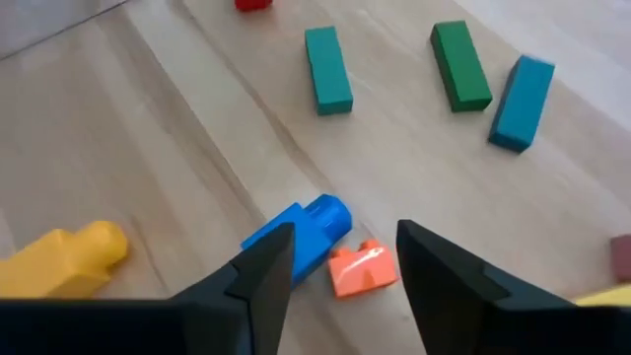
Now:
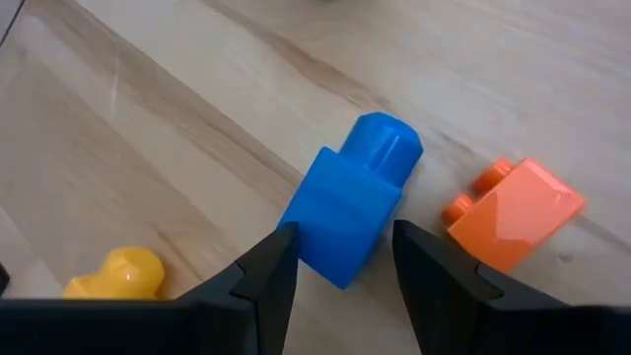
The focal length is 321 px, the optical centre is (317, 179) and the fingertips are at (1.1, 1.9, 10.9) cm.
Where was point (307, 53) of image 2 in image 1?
[295, 141]
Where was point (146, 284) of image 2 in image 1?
[112, 254]
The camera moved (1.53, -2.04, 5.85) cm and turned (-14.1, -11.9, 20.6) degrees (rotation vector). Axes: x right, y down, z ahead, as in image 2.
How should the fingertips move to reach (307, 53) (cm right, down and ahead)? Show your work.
In image 1: (295, 141)
Lens distortion: small
With the camera's turn undone = (295, 141) rotated by (14.1, 11.9, -20.6) degrees = (334, 57)
Parallax in x = 334 − 307 = 27 px
Pixels from centre = 334 − 317 = 17 px
Depth = (focal length × move right − pixels from centre × move ahead) ÷ parallax = (321 × 1.53 − 17 × 5.85) ÷ 27 = (491.13 − 99.45) ÷ 27 = 391.68 ÷ 27 = 14.5 cm
Right of the camera = (x − centre x) × depth ÷ focal length = (307 − 317) × 14.5 ÷ 321 = -0.5 cm
Down from the camera = (y − centre y) × depth ÷ focal length = (53 − 179) × 14.5 ÷ 321 = -5.7 cm
Offset = (right, down, depth) − fingertips = (-0.5, -5.7, 14.5) − (1.1, 1.9, 10.9) = (-1.6, -7.6, 3.6) cm
Between the fingers? no
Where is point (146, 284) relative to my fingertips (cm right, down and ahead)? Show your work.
In image 1: (112, 254)
Lens distortion: small
With the camera's turn undone = (112, 254) rotated by (14.1, 11.9, -20.6) degrees = (222, 219)
Parallax in x = 222 − 146 = 76 px
Pixels from centre = 222 − 317 = -95 px
Depth = (focal length × move right − pixels from centre × move ahead) ÷ parallax = (321 × 1.53 − (-95) × 5.85) ÷ 76 = (491.13 − (-555.75)) ÷ 76 = 1046.88 ÷ 76 = 13.8 cm
Right of the camera ≈ -7.5 cm
Down from the camera ≈ 4.6 cm
Offset = (right, down, depth) − fingertips = (-7.5, 4.6, 13.8) − (1.1, 1.9, 10.9) = (-8.6, 2.7, 2.9) cm
Between the fingers? no
